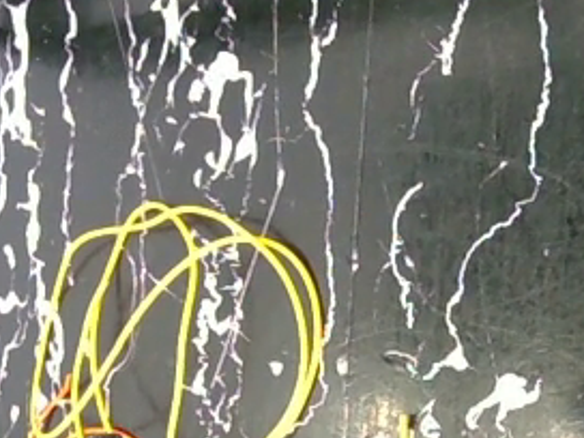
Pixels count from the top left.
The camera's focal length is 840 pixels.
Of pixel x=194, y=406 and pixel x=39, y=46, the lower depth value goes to pixel x=194, y=406.
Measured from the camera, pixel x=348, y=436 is 24.1 centimetres away.
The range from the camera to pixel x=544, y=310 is 20.5 centimetres.
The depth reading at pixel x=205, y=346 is 28.7 centimetres.
